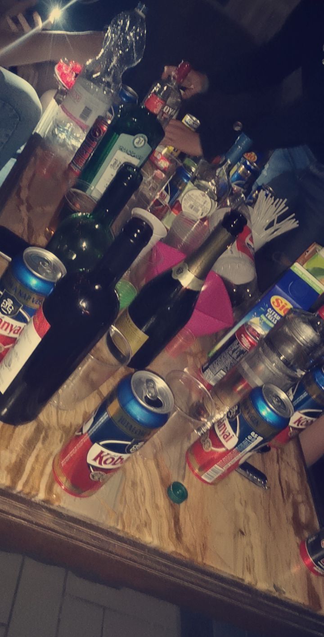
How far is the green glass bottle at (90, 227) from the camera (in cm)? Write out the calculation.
Edges: (56, 256), (141, 171)
Real span ≈ 26.1 cm
Apparent span = √((141 - 56)² + (256 - 171)²) = 120 px
Focal length ≈ 440 px
Distance = focal length · real span / apparent span = 440 · 26.1 / 120 = 95.7 cm
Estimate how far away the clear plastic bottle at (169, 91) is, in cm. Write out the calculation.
Edges: (189, 63), (148, 110)
Real span ≈ 23.6 cm
Apparent span = √((189 - 148)² + (110 - 63)²) = 62 px
Distance = focal length · real span / apparent span = 440 · 23.6 / 62 = 167.5 cm
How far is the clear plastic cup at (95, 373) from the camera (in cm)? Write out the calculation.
Edges: (123, 335), (62, 410)
Real span ≈ 17.9 cm
Apparent span = √((123 - 62)² + (410 - 335)²) = 97 px
Distance = focal length · real span / apparent span = 440 · 17.9 / 97 = 81.2 cm
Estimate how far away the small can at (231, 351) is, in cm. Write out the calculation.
Edges: (202, 379), (257, 323)
Real span ≈ 18.4 cm
Apparent span = √((257 - 202)² + (379 - 323)²) = 78 px
Distance = focal length · real span / apparent span = 440 · 18.4 / 78 = 103.8 cm
